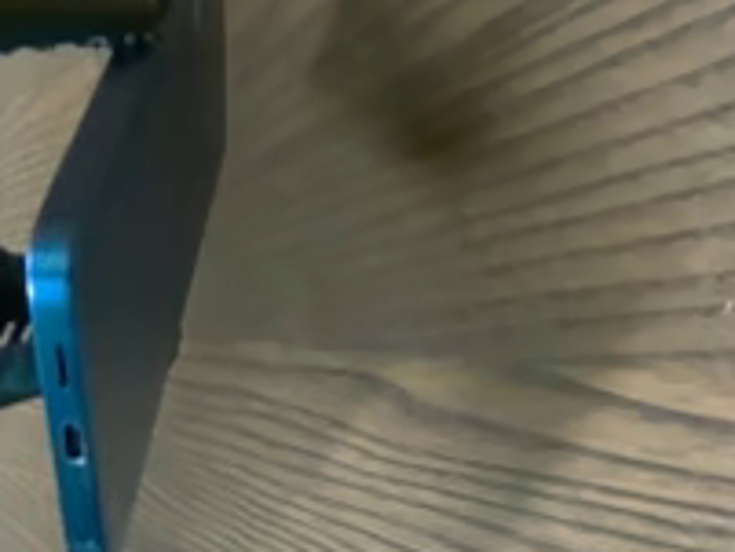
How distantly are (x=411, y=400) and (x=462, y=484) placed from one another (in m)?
0.028

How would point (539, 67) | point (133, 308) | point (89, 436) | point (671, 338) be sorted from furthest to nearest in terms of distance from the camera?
point (539, 67) → point (671, 338) → point (133, 308) → point (89, 436)

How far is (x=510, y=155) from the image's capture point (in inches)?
10.93

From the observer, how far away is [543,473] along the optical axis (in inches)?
10.40

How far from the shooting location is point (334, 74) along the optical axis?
341mm

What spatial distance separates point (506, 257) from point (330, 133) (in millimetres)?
84

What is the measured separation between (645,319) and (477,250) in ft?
0.177

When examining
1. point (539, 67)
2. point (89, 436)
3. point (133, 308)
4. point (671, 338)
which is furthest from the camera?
point (539, 67)

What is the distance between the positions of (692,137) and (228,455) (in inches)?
7.84

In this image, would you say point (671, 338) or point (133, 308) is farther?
point (671, 338)

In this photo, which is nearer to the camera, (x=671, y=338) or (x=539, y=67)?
(x=671, y=338)

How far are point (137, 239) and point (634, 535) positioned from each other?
4.52 inches

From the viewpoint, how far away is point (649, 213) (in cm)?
24.3

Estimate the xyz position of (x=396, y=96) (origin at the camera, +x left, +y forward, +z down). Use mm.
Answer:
(-7, 315, -47)

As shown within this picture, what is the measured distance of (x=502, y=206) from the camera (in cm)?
27.9

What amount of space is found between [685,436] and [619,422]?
0.016m

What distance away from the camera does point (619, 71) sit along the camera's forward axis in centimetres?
25.1

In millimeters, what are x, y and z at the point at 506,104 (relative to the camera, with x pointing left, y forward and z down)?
(-31, 280, -40)

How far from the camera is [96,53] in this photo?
496 mm

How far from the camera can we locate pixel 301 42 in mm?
355

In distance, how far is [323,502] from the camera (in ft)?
1.099

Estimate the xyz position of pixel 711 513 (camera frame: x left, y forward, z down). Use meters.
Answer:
(-0.062, 0.228, 0.044)
